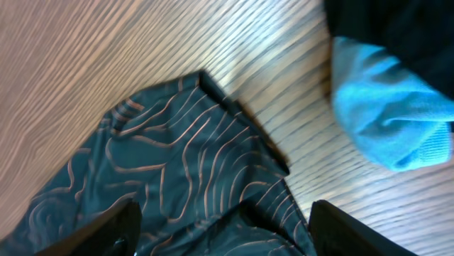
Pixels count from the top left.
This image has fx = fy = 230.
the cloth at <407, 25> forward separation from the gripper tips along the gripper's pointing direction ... 0.047 m
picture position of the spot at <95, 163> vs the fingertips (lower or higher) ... Higher
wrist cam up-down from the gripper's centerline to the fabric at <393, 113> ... Up: 0.023 m
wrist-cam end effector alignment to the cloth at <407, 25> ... Right: 0.087 m, up: 0.070 m
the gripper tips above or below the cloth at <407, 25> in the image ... Below
